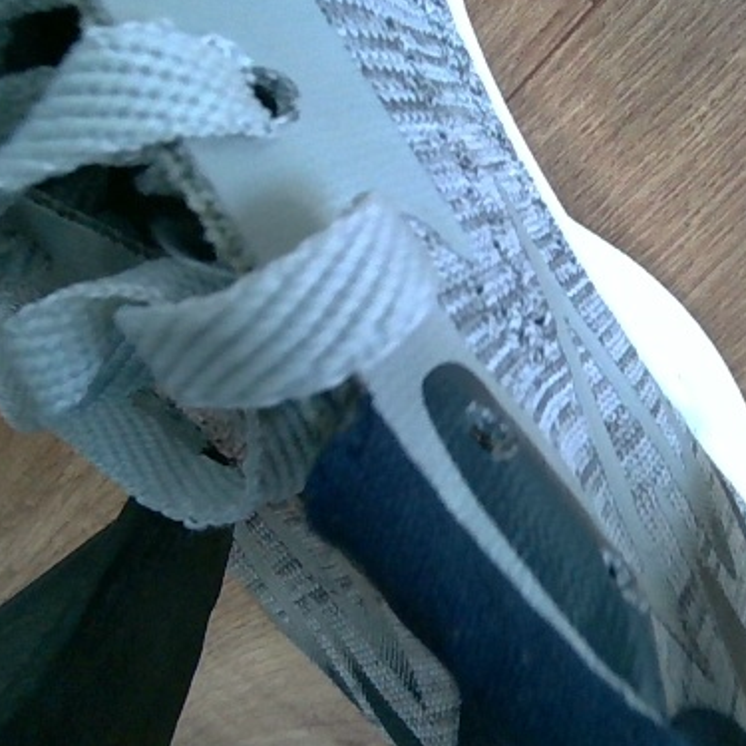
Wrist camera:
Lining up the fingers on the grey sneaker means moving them 1.2 inches left and 2.1 inches up.
